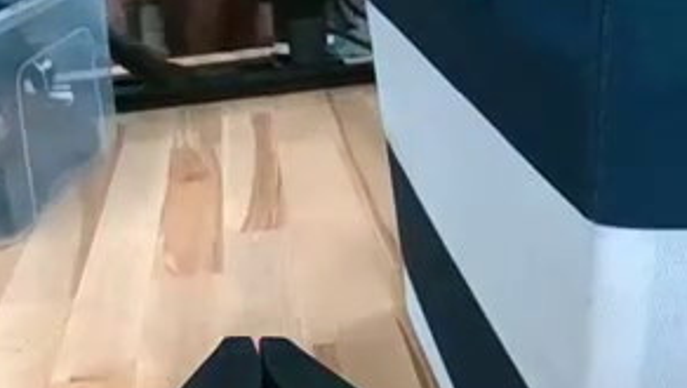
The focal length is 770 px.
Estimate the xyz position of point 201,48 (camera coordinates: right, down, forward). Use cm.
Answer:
(-15.5, -15.8, 82.7)

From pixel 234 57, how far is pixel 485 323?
609mm

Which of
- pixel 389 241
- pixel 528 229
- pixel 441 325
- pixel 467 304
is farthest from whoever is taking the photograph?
pixel 389 241

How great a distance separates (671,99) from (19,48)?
0.43 meters

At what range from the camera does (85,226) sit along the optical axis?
0.52 metres

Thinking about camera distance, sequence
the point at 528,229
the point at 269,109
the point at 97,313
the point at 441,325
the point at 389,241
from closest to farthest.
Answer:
the point at 528,229
the point at 441,325
the point at 97,313
the point at 389,241
the point at 269,109

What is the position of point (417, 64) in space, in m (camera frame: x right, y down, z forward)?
(0.023, -0.043, 0.268)

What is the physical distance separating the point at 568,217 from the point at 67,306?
0.34 m

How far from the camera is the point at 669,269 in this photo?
0.15 m

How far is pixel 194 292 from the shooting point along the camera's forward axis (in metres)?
0.43

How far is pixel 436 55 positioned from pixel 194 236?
29.5 cm

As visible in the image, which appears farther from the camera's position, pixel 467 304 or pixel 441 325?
pixel 441 325

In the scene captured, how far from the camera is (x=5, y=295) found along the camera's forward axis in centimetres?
43.4

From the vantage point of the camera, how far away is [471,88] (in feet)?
0.69

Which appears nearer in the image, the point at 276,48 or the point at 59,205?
the point at 59,205

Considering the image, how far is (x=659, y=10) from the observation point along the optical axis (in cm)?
12.8

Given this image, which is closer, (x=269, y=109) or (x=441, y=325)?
(x=441, y=325)

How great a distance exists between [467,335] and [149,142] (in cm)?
45.7

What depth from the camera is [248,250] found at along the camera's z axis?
47.3cm

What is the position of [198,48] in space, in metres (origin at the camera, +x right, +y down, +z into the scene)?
(-0.158, -0.158, 0.826)

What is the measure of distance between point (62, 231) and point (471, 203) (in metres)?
0.36

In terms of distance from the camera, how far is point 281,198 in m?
0.54

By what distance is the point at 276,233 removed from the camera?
1.625ft
